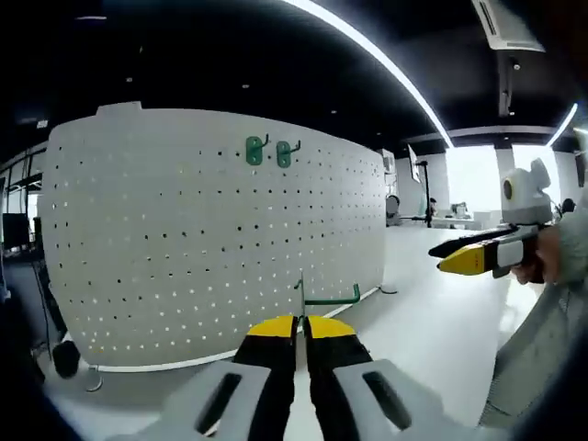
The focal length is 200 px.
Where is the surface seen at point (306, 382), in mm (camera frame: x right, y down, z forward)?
(12, 213, 198)

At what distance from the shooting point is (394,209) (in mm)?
2295

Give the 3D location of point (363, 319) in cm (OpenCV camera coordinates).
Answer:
(13.6, 19.6, 35.4)

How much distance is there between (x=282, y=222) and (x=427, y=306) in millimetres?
383

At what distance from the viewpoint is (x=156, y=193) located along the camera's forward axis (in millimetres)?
188

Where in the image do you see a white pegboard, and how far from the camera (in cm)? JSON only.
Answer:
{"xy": [211, 239], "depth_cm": 23.5}

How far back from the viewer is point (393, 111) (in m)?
3.065

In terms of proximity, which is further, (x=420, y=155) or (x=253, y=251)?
(x=420, y=155)

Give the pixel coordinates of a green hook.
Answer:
(327, 301)

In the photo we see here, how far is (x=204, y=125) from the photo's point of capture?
0.214 meters

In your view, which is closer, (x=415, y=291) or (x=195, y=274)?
(x=195, y=274)

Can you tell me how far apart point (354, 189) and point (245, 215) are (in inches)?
9.63

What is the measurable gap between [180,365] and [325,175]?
0.409m

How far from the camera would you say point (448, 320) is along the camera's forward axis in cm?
27.2

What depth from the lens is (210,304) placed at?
23.5 centimetres

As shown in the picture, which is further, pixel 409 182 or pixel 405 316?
pixel 409 182

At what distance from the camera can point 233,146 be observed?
0.795 ft

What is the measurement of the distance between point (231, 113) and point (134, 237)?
0.210 m

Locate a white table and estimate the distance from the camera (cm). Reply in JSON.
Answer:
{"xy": [432, 331], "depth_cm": 25.9}

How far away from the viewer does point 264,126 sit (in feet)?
0.873

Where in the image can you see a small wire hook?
(99,381)
